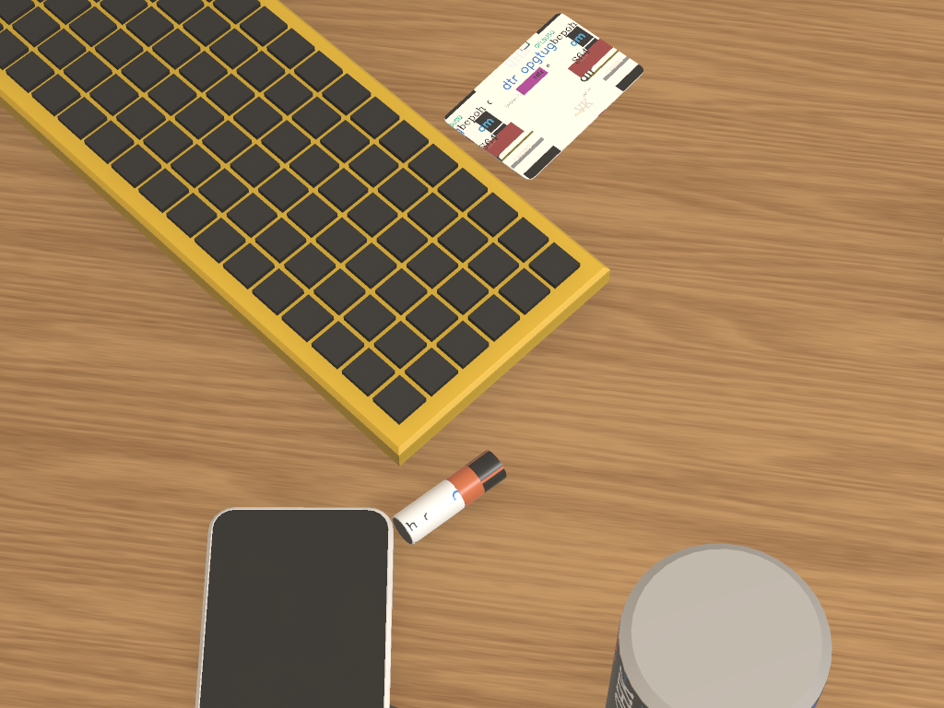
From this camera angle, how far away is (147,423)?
86.1 centimetres

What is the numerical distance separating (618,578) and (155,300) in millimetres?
241

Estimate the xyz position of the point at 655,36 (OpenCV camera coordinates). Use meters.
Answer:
(0.089, -0.153, 0.967)

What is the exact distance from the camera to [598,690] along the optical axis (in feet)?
2.63

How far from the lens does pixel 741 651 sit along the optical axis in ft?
2.27

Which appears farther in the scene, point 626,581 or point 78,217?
point 78,217

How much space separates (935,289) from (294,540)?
12.09 inches

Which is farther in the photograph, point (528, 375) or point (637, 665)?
point (528, 375)

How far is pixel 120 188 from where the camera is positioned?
35.63 inches

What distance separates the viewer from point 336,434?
85.8 centimetres

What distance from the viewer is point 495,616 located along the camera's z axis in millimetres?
817

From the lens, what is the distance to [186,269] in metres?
0.89

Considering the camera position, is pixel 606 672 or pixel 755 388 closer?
pixel 606 672

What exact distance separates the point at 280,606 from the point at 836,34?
393 mm

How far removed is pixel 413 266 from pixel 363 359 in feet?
0.17

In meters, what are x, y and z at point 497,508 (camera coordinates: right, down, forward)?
(0.011, 0.065, 0.841)

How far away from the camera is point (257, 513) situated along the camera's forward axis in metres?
0.83
